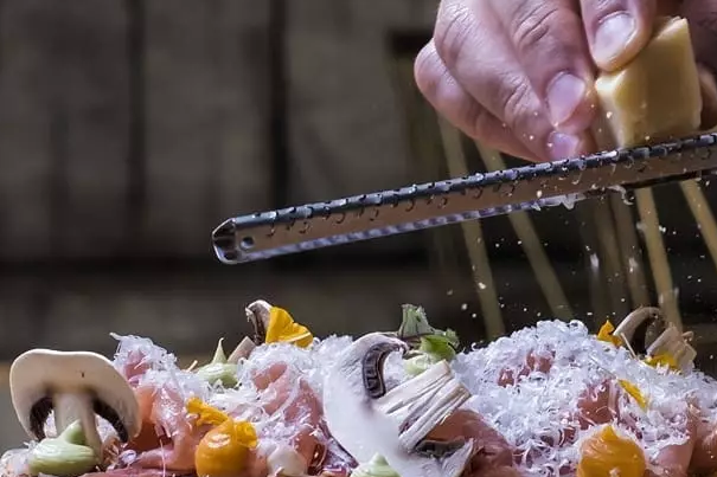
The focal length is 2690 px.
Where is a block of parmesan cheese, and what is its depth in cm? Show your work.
Position in the image: (651, 92)
Edges: (610, 147), (690, 34)
Span in the image = √((690 - 610)² + (147 - 34)²) = 138 px
Actual span ≈ 4.0 cm
Distance from the camera = focal length × actual span / span in the image = 2690 × 4.0 / 138 = 78.0 cm
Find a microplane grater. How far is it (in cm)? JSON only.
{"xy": [657, 166], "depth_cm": 75.8}
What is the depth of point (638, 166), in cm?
75.7
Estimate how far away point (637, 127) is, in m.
0.783
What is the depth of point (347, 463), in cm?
74.9
